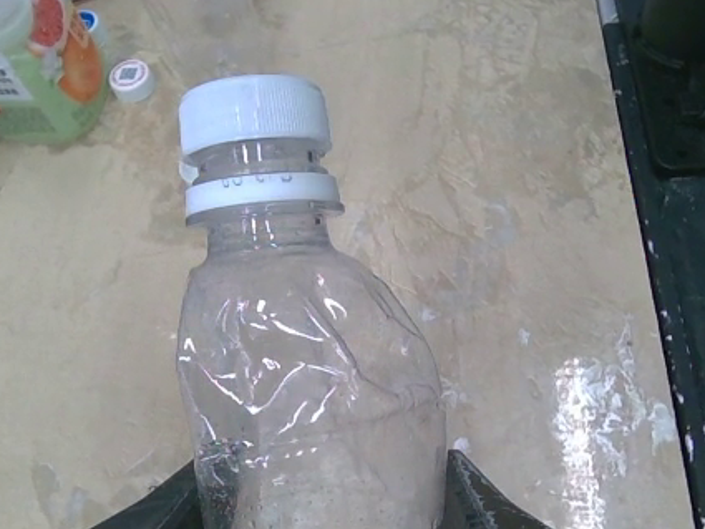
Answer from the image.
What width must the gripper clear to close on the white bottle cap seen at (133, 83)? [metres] 0.030
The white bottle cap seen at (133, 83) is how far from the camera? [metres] 0.444
